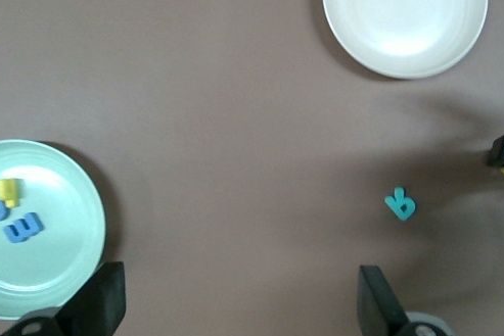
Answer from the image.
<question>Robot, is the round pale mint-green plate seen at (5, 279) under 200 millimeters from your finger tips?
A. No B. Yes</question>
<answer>A</answer>
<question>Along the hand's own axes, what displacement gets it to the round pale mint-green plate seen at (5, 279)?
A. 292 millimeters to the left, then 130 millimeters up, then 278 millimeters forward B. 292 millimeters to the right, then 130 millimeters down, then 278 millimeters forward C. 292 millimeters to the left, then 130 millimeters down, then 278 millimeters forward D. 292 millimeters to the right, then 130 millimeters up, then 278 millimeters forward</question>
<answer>C</answer>
